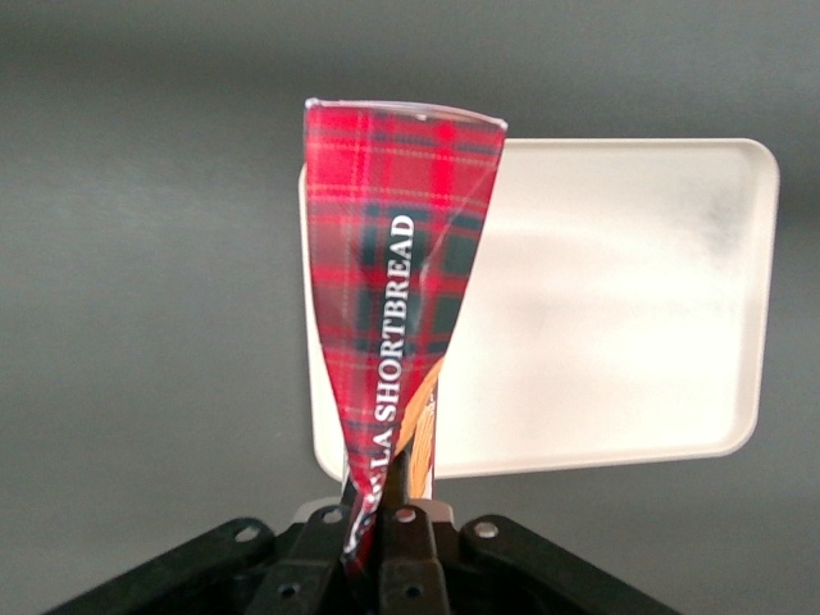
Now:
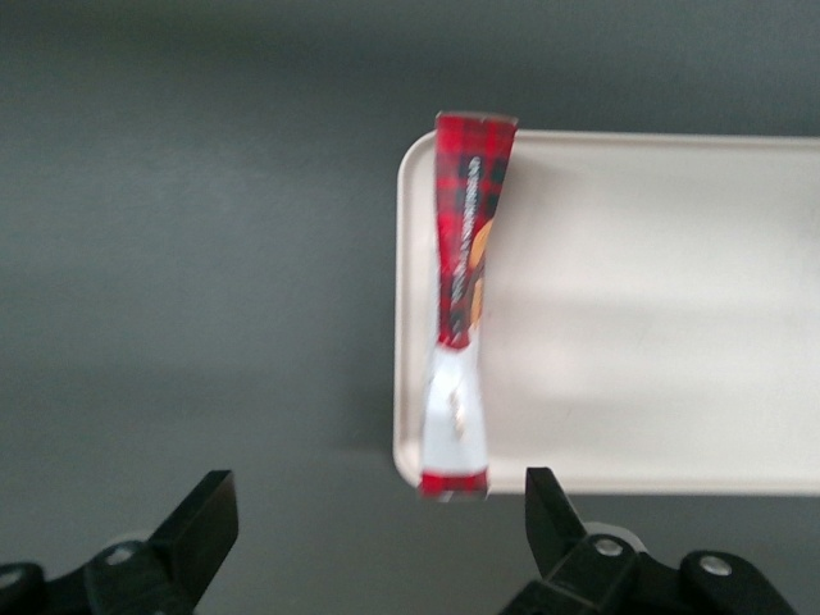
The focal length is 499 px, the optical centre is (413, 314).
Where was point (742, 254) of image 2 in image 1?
[624, 243]
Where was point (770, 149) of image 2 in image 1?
[640, 148]
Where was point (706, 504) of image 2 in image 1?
[611, 475]
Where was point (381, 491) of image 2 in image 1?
[305, 488]
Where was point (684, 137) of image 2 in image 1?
[563, 139]
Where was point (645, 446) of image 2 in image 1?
[551, 426]
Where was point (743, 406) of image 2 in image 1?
[636, 383]
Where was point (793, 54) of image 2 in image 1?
[651, 64]
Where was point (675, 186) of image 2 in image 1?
[559, 184]
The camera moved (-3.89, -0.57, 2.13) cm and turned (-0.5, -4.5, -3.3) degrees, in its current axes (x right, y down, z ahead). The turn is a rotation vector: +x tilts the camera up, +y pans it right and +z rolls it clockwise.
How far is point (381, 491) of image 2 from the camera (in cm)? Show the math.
In image 1: (305, 488)
Lens distortion: small
Corrected for the turn = (305, 488) rotated by (0.5, 4.5, 3.3) degrees = (336, 475)
Parallax in x = 336 - 381 = -45 px
Pixels from centre = 336 - 413 = -77 px
Depth = (focal length * move right - pixels from centre * move ahead) / parallax = (499 * (-3.89) - (-77) * 2.13) / (-45) = (-1941.11 - (-164.01)) / (-45) = -1777.1 / (-45) = 39.5 cm
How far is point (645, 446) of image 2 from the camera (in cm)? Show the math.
In image 1: (551, 426)
Lens distortion: small
Corrected for the turn = (551, 426) rotated by (0.5, 4.5, 3.3) degrees = (587, 433)
Parallax in x = 587 - 645 = -58 px
Pixels from centre = 587 - 413 = 174 px
Depth = (focal length * move right - pixels from centre * move ahead) / parallax = (499 * (-3.89) - 174 * 2.13) / (-58) = (-1941.11 - 370.62) / (-58) = -2311.73 / (-58) = 39.9 cm
